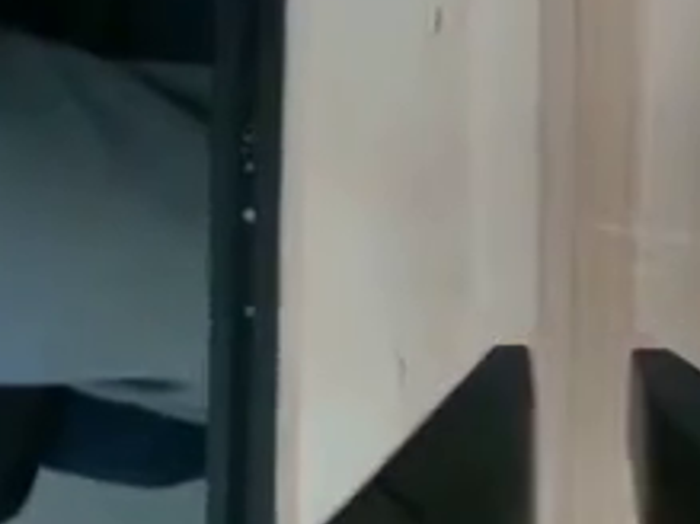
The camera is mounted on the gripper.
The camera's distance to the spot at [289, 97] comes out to 28.7 cm.
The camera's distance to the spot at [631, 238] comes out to 25.9 cm.
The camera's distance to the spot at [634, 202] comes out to 25.8 cm.
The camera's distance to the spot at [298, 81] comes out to 28.5 cm.
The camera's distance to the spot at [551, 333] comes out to 26.8 cm.
